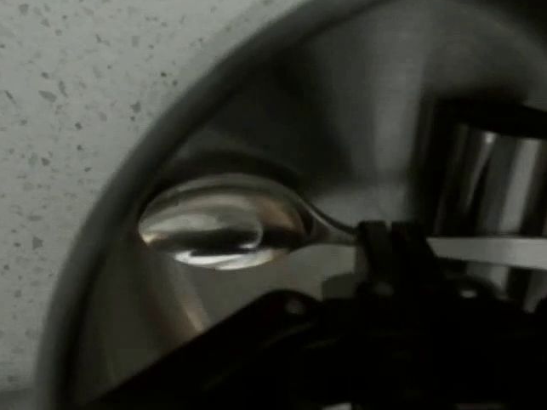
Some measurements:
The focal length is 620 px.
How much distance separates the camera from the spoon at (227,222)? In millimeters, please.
187 mm.

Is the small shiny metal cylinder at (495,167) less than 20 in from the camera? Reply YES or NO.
YES.

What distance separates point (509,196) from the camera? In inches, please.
7.0 in.

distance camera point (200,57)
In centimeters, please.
18.4 cm.

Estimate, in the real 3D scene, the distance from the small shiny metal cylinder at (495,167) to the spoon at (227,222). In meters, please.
0.079 m.

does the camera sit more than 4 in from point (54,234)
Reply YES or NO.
YES.

